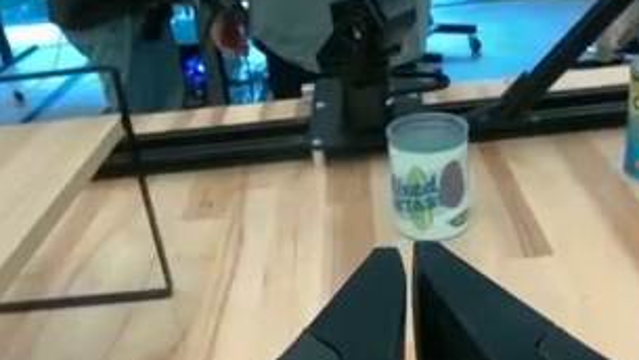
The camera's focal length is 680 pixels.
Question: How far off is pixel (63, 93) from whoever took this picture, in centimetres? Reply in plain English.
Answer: 350.8 cm from the camera.

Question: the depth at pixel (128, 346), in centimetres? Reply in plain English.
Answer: It's roughly 47.0 cm from the lens.

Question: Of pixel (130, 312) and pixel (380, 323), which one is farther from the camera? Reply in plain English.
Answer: Pixel (130, 312) is the farther one.

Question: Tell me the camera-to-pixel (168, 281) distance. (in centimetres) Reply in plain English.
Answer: Approximately 51.8 cm.

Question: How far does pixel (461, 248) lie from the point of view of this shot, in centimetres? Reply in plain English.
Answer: Roughly 52.6 cm from the viewpoint.

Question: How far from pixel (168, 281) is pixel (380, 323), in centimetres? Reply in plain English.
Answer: Around 46.2 cm.

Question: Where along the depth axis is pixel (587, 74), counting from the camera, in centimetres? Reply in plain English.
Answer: Roughly 80.2 cm.

